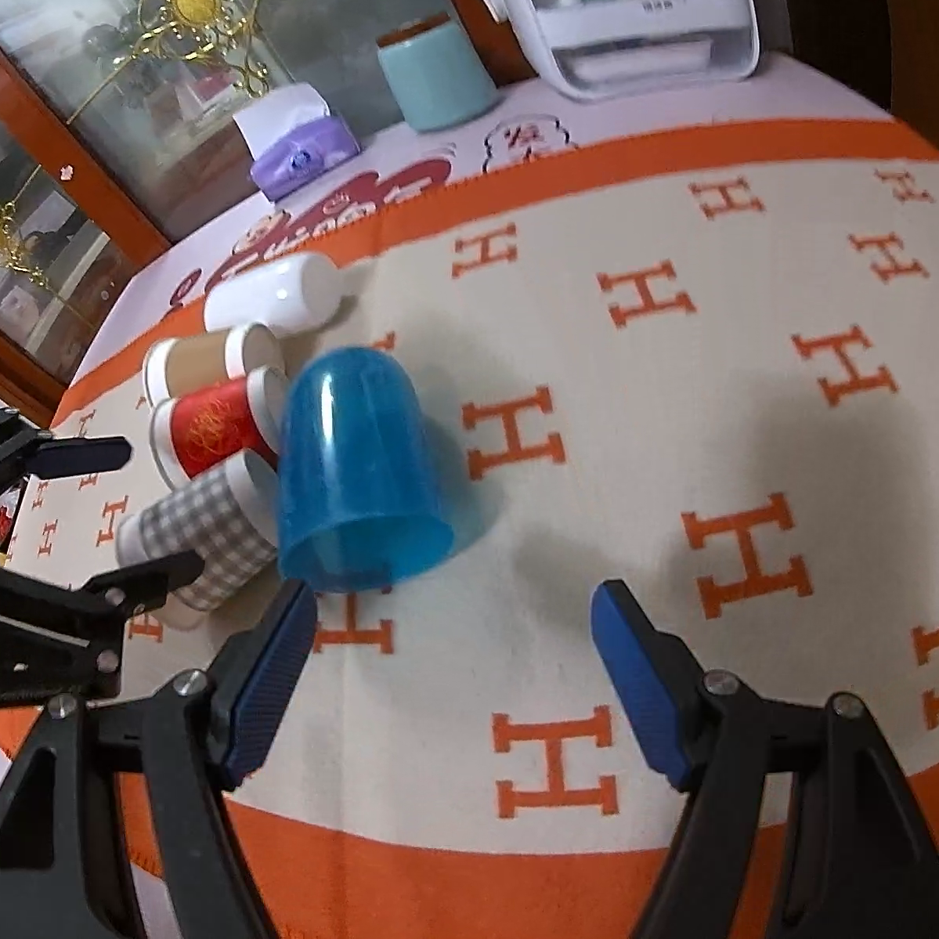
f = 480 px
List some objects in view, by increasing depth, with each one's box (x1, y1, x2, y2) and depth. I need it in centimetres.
1. blue plastic cup: [279, 348, 453, 592]; 16.4 cm
2. gray checkered paper cup: [116, 450, 279, 630]; 20.3 cm
3. red paper cup: [150, 367, 288, 489]; 23.4 cm
4. red paper cup: [143, 323, 284, 407]; 27.4 cm
5. white cup: [204, 251, 344, 336]; 28.8 cm
6. purple tissue pack: [251, 116, 360, 202]; 48.7 cm

